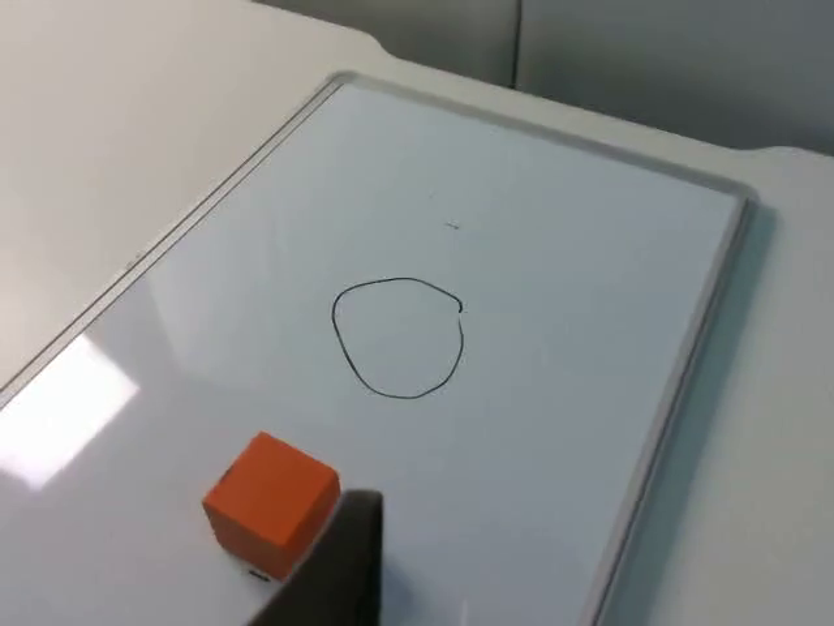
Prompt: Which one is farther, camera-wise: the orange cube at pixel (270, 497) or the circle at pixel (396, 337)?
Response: The circle

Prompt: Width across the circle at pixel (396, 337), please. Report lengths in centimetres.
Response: 8 cm

